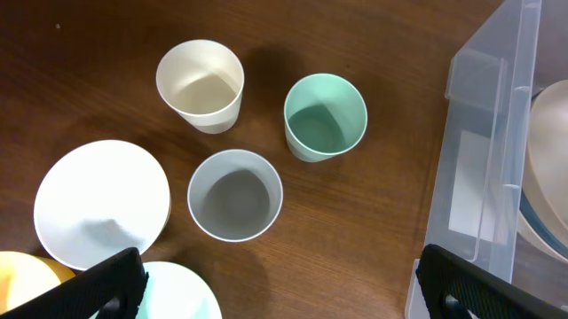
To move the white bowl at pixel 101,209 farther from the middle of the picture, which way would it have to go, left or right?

Left

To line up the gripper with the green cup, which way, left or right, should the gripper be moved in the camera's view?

Right

